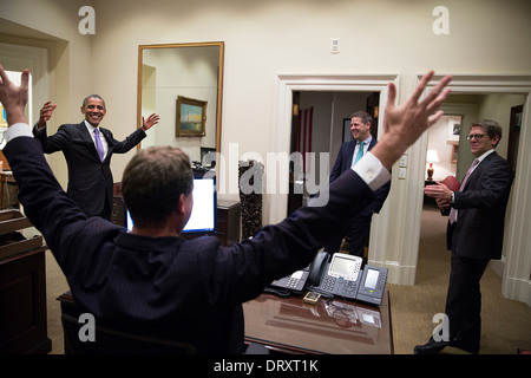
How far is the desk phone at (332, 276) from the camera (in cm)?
178.9
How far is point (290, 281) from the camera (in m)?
1.717
